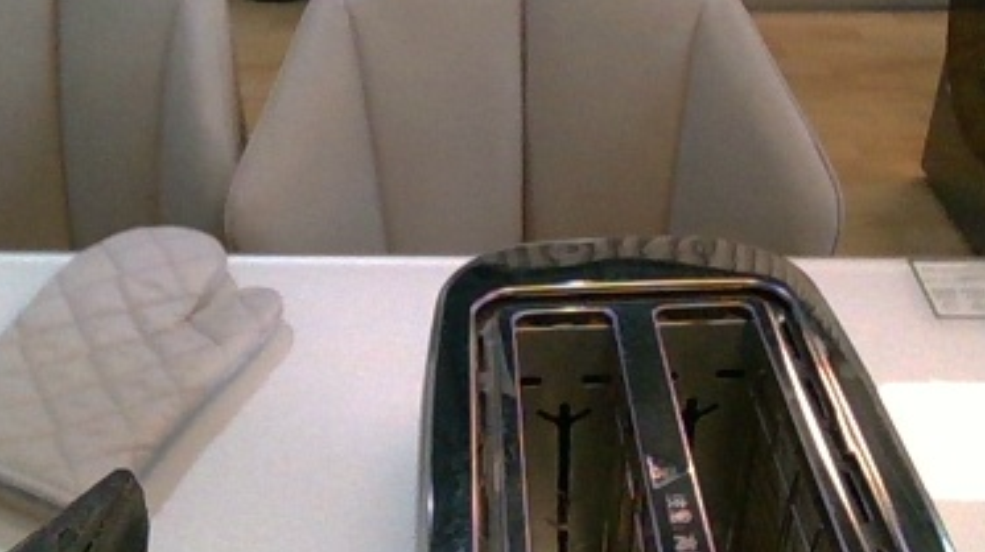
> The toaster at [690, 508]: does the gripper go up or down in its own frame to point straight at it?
down
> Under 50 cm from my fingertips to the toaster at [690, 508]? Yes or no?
yes
